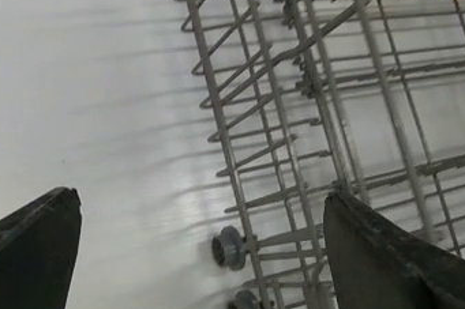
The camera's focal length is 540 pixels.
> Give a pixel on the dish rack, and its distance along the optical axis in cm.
<329, 78>, 28.4 cm
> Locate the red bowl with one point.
I don't see the red bowl anywhere in the frame.
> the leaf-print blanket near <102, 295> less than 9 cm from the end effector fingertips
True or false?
I'd need a view that shows the leaf-print blanket, and this one doesn't.
